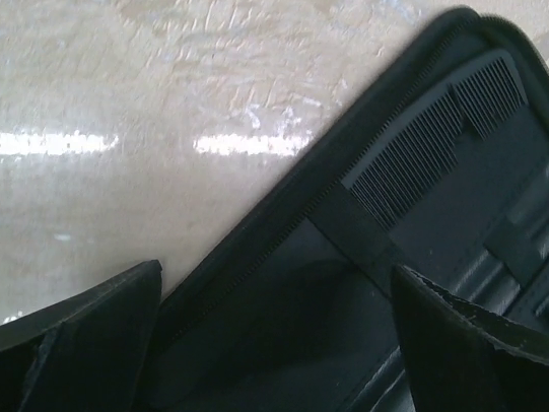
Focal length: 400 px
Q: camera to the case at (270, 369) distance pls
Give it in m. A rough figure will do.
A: 0.16
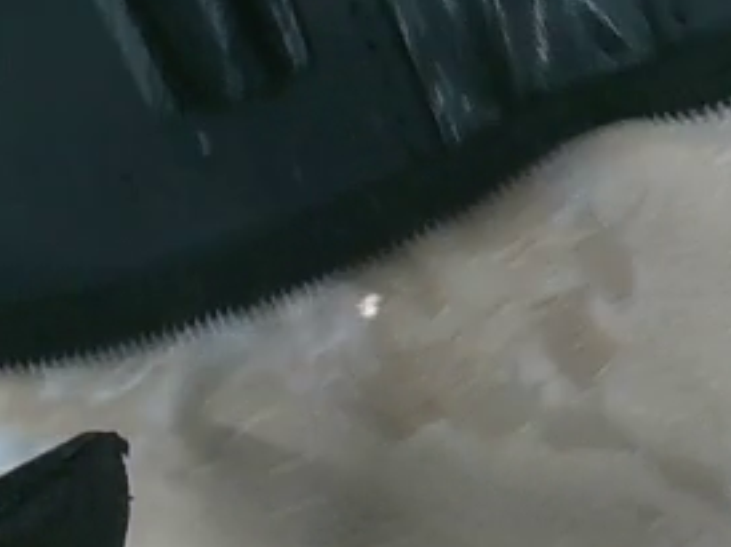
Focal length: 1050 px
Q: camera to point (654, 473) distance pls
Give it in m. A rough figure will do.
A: 0.16
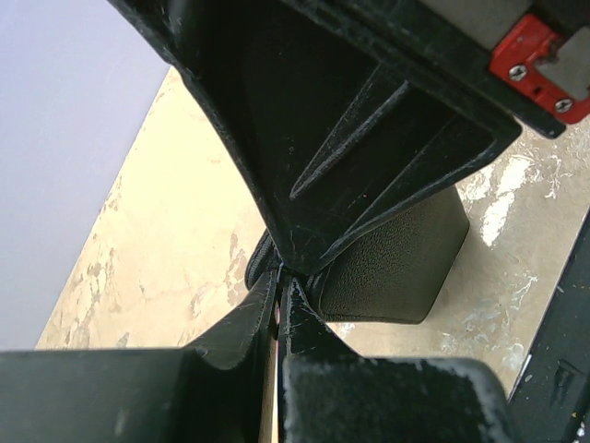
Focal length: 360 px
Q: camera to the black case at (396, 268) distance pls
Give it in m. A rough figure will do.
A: 0.21
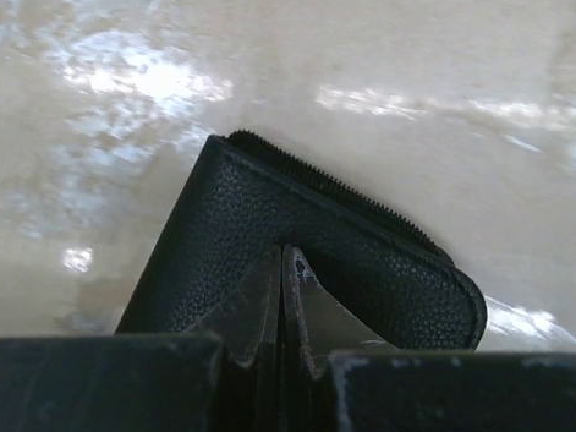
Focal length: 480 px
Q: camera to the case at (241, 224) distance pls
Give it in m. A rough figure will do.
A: 0.16
